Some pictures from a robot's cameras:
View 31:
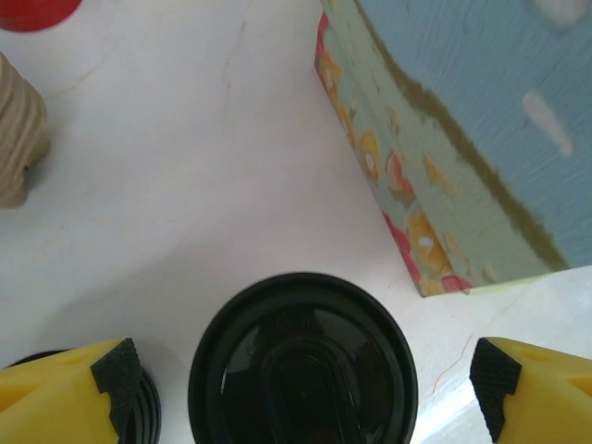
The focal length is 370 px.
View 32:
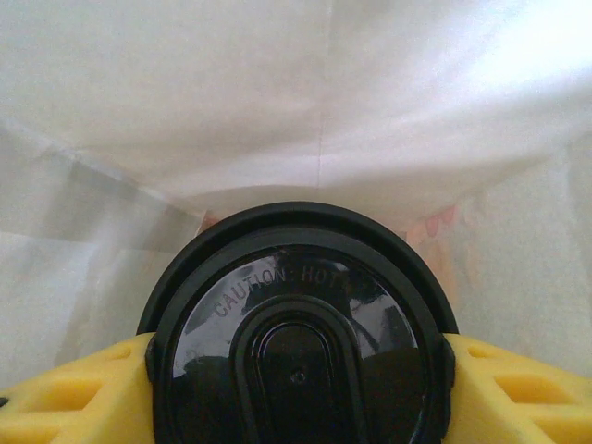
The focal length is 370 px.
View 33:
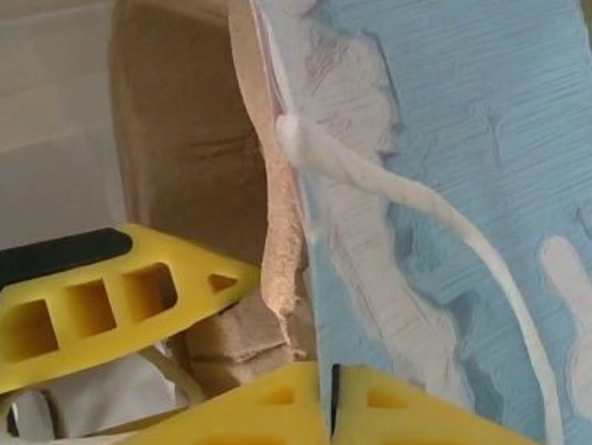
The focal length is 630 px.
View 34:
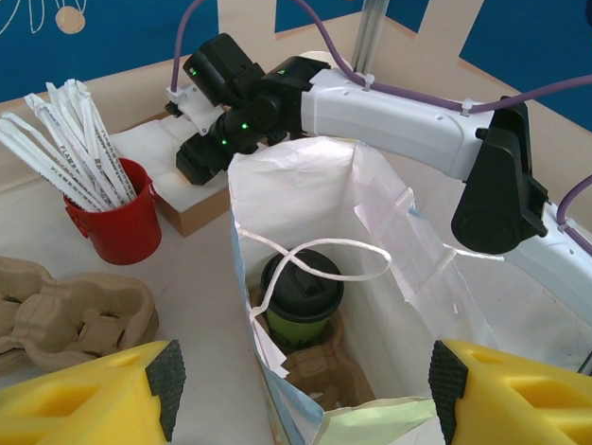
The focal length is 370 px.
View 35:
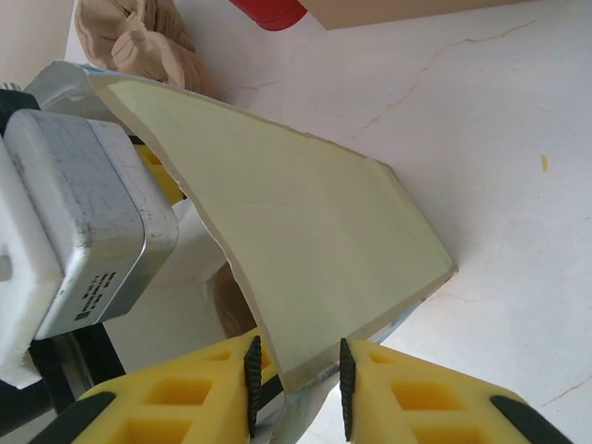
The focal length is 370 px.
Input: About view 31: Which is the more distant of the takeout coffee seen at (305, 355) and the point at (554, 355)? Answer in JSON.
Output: {"value": "takeout coffee seen at (305, 355)"}
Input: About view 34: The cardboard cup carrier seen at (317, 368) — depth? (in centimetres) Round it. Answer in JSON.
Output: {"value_cm": 42}
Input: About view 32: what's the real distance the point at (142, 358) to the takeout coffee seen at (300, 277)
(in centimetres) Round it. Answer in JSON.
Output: {"value_cm": 4}
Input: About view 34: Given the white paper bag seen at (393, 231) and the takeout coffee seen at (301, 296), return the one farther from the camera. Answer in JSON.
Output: {"value": "takeout coffee"}
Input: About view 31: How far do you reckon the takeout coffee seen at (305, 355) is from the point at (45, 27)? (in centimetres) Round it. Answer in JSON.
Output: {"value_cm": 35}
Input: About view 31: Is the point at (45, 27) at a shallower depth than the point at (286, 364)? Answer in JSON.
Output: {"value": false}
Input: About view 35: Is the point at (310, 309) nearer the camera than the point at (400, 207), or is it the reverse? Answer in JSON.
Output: {"value": "point at (310, 309)"}
